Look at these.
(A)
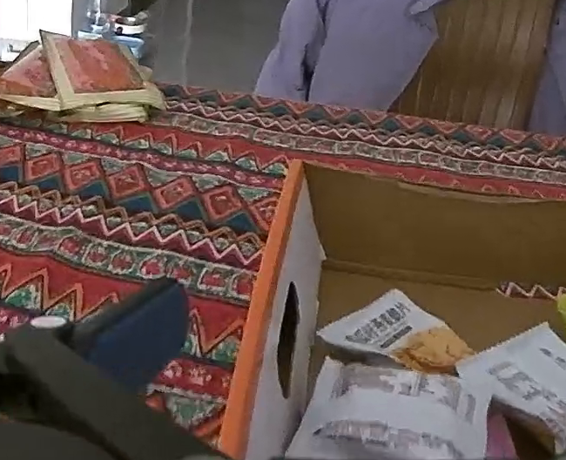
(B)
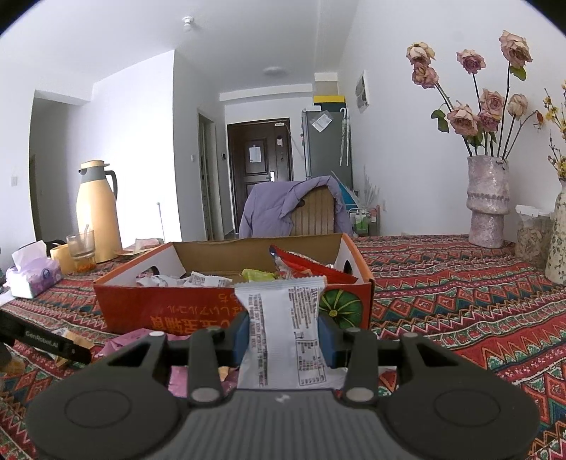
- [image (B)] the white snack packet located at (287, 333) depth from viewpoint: 5 inches
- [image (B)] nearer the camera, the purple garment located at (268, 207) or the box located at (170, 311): the box
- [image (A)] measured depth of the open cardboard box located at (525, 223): 14 inches
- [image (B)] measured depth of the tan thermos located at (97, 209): 24 inches
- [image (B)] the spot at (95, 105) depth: 92 inches
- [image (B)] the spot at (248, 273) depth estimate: 16 inches
